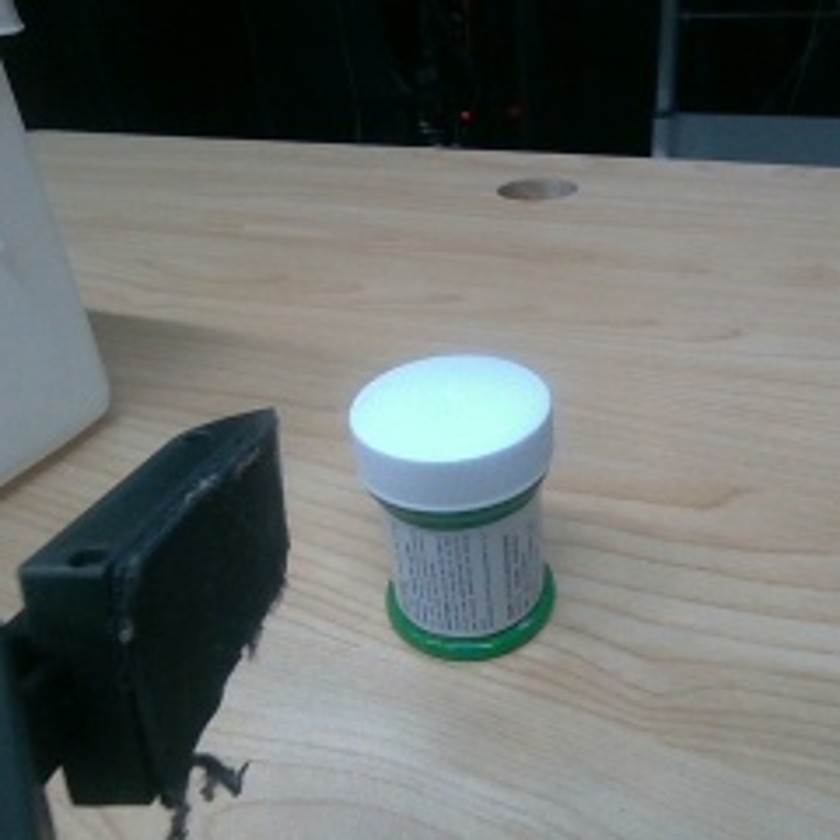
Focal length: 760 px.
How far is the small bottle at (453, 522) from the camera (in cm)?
16.4
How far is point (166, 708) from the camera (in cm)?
6.8
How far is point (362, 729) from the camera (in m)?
0.153
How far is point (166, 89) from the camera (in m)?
2.043
